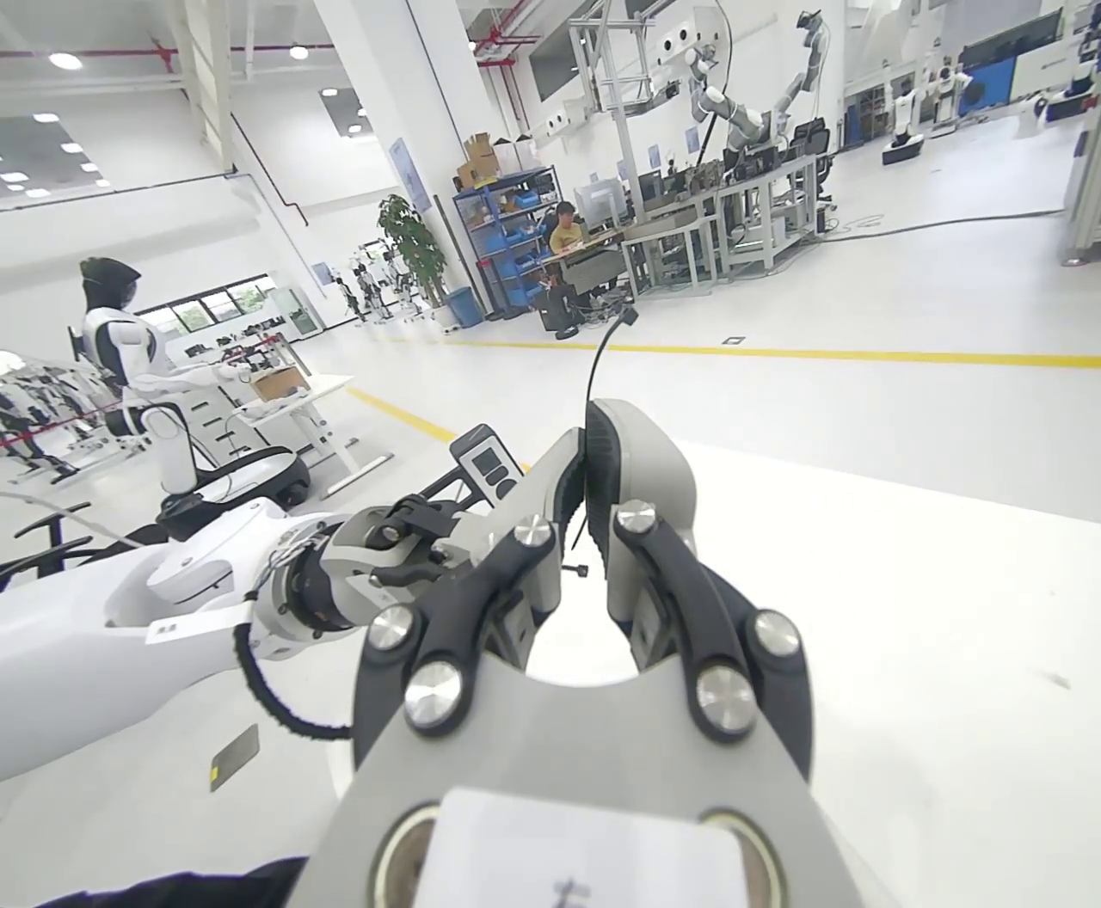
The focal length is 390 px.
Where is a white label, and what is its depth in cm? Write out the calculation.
Location: (499, 849)
Edge pixels: (429, 848), (739, 848)
Span in the image = 739 - 429 = 310 px
Actual span ≈ 3.7 cm
Depth = focal length * actual span / span in the image = 390 * 3.7 / 310 = 4.7 cm
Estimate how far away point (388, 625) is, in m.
0.070
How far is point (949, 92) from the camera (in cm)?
479.8
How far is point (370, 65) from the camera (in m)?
3.980
